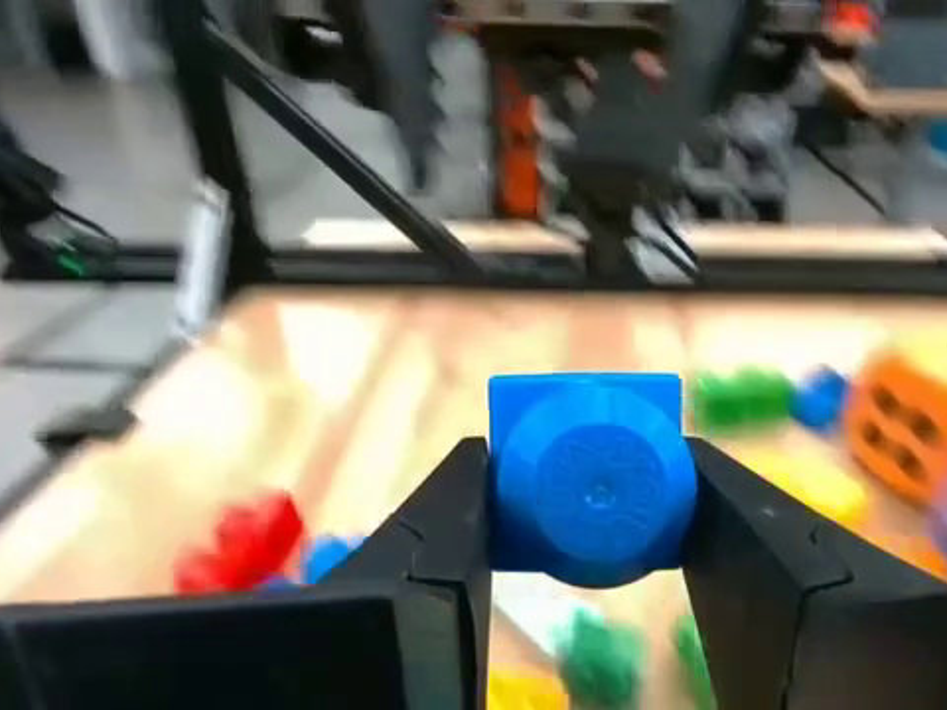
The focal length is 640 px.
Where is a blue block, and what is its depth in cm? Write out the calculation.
Position in the image: (592, 474)
Endpoints: (591, 373), (591, 586)
Size in pixels = 586 - 373 = 213 px
True size ≈ 2.9 cm
Depth = focal length * true size / size in pixels = 640 * 2.9 / 213 = 8.7 cm
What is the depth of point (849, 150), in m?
3.740
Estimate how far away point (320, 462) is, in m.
0.415
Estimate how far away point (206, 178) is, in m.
0.584
